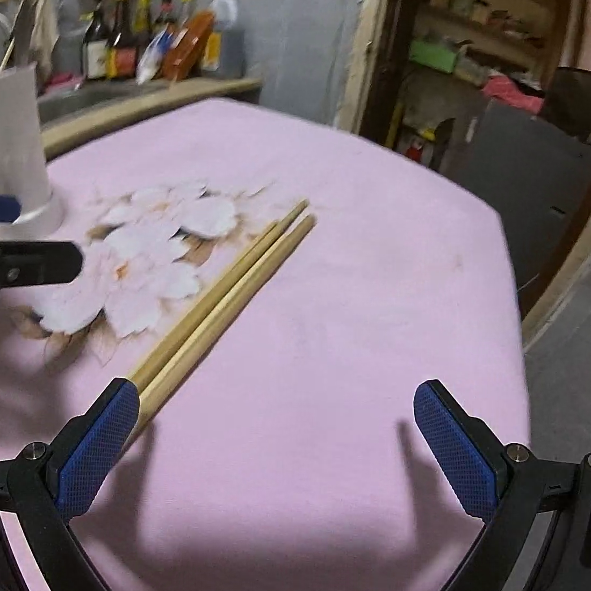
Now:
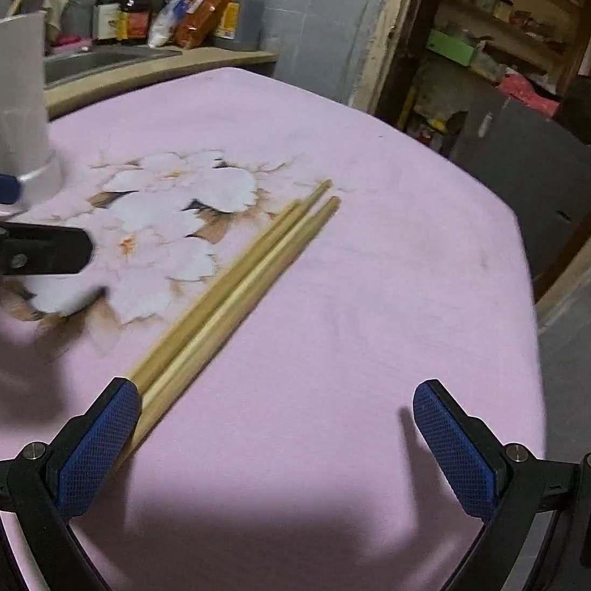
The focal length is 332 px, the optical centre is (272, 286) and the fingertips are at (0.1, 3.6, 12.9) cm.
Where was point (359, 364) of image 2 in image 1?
[337, 368]
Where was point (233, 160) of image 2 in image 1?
[215, 189]
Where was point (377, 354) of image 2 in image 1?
[355, 358]
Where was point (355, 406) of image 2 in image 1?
[336, 407]
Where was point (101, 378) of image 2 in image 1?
[102, 383]
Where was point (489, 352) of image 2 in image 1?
[468, 351]
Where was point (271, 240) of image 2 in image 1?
[250, 258]
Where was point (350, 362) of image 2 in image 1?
[328, 367]
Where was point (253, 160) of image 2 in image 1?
[234, 188]
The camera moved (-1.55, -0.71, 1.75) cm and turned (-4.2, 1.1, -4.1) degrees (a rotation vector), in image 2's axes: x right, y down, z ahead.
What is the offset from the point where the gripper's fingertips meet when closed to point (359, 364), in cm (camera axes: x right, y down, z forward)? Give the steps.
Match in image 1: (337, 368)
Lens distortion: too large to triangulate
Estimated depth ≈ 14.6 cm
Right of the camera ≈ 4.0 cm
Down from the camera ≈ 3.6 cm
Offset = (right, down, depth) - fingertips = (4.0, 3.6, 14.6) - (0.1, 3.6, 12.9) = (3.9, 0.0, 1.7) cm
Is that point where the fingertips would close? no
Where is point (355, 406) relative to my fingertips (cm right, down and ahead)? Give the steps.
Match in image 1: (336, 407)
Lens distortion: too large to triangulate
Estimated depth ≈ 13.1 cm
Right of the camera ≈ 3.5 cm
Down from the camera ≈ 5.1 cm
Offset = (right, down, depth) - fingertips = (3.5, 5.1, 13.1) - (0.1, 3.6, 12.9) = (3.4, 1.5, 0.2) cm
Is that point where the fingertips would close? maybe
